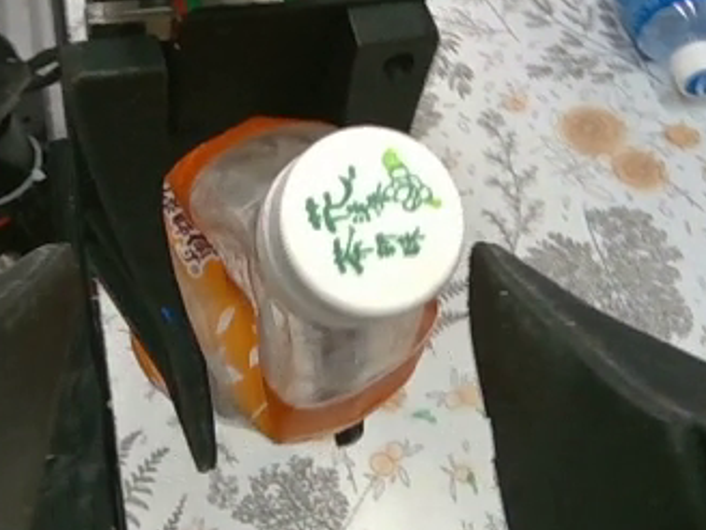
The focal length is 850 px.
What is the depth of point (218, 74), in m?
0.204
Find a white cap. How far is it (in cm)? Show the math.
Pixel: (360, 220)
Edges: (361, 128), (361, 322)
Apparent span = 322 - 128 = 194 px
True span: about 2.9 cm
Depth = focal length * true span / apparent span = 850 * 2.9 / 194 = 12.7 cm
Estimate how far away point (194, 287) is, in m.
0.186
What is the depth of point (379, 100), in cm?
20.7
